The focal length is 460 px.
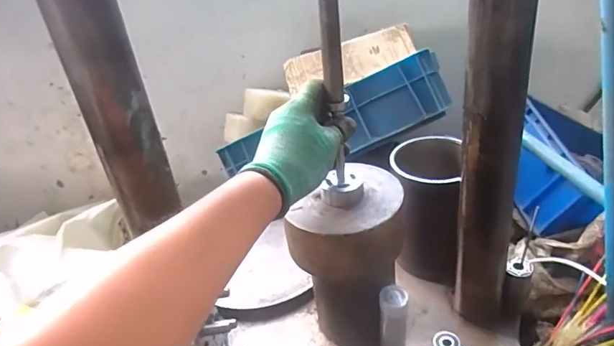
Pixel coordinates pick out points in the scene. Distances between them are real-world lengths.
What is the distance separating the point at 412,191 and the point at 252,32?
1.920ft

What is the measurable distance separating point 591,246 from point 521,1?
49.0cm

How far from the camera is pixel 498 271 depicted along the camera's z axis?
0.589 m

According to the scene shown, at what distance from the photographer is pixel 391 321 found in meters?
0.575

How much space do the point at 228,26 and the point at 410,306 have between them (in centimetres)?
70.1

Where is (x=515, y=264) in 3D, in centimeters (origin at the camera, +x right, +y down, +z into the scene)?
(28.5, 12.5, 61.2)

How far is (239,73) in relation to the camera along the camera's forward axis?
1.077 meters

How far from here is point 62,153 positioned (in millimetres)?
1137

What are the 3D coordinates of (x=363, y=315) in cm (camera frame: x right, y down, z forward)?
(7.5, 18.5, 60.1)

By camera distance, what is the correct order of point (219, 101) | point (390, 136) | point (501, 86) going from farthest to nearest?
point (219, 101) > point (390, 136) > point (501, 86)

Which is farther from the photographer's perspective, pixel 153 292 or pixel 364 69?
pixel 364 69

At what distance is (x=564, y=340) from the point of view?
632 millimetres

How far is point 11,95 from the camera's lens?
106.0 centimetres

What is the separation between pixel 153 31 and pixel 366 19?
0.460 metres

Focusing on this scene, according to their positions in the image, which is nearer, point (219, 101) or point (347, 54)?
point (347, 54)

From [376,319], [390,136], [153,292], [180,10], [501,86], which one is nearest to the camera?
[153,292]

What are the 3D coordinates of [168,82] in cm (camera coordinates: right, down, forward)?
(-30.8, -20.5, 104.2)

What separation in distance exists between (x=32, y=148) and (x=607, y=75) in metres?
1.170

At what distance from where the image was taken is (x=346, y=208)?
0.533 metres

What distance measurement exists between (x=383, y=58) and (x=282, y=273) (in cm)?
42.5

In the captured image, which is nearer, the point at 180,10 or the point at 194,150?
the point at 180,10

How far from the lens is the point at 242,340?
65.5 cm

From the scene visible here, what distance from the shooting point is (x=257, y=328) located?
0.671m
